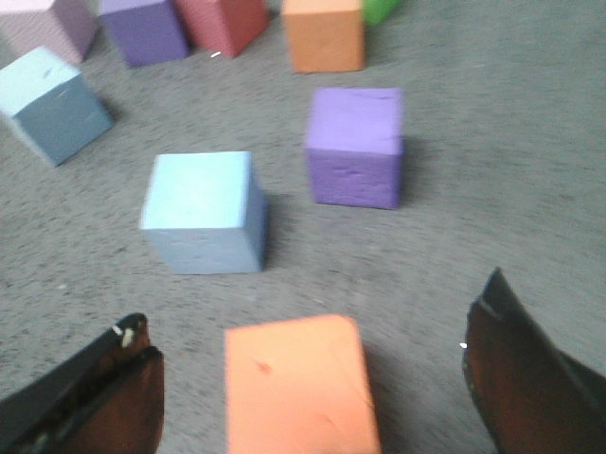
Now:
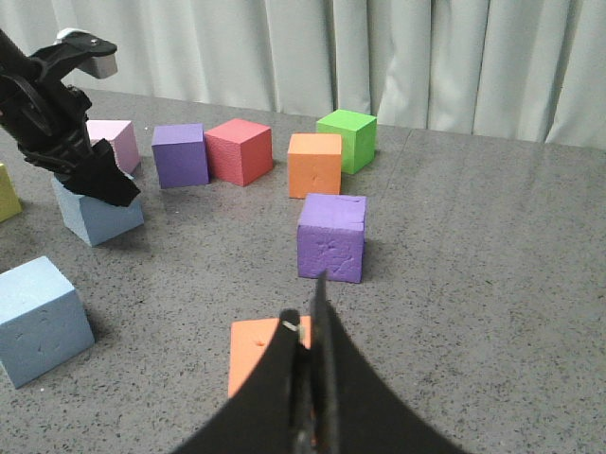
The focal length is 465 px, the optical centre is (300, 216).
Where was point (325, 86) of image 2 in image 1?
out of view
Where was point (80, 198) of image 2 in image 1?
[18, 113]
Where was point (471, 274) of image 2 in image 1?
[542, 185]
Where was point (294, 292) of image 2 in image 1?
[309, 228]
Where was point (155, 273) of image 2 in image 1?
[135, 205]
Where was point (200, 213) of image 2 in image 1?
[181, 106]
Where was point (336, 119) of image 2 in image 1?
out of view
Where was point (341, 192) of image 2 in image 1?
[364, 62]
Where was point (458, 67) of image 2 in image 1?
out of view
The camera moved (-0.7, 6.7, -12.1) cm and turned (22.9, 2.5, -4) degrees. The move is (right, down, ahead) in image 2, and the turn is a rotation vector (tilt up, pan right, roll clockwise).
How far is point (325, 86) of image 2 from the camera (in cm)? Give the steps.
In image 1: out of view, so can't triangulate
Estimated depth ≈ 76.5 cm
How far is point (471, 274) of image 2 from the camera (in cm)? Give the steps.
In image 1: (542, 185)
Lens distortion: small
With the camera's turn undone = (542, 185) rotated by (-22.9, -2.5, 4) degrees = (526, 393)
Disparity in y = 393 - 274 = 119 px
Pixels from centre = 393 - 216 = 177 px
Depth = (focal length * move down - pixels from centre * move ahead) / disparity = (465 * 6.7 - 177 * (-12.1)) / 119 = (3115.5 - (-2141.7)) / 119 = 5257.2 / 119 = 44.2 cm
